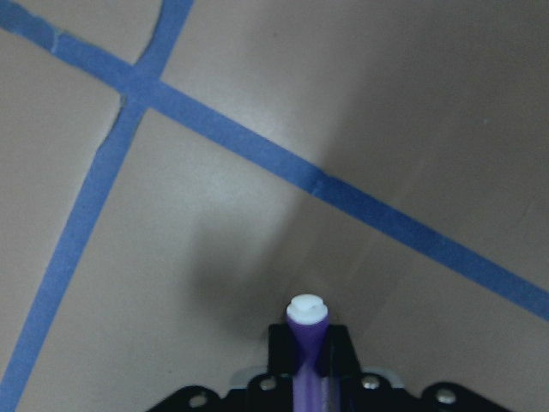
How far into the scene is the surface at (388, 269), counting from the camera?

Somewhere near 15.2 cm.

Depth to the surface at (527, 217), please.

14.5 cm, roughly.

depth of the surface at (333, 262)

Close to 15.1 cm.

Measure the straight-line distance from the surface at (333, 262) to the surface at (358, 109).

Best guess: 5.7 cm.

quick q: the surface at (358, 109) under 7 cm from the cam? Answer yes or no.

No

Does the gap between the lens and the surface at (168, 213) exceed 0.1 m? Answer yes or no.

Yes

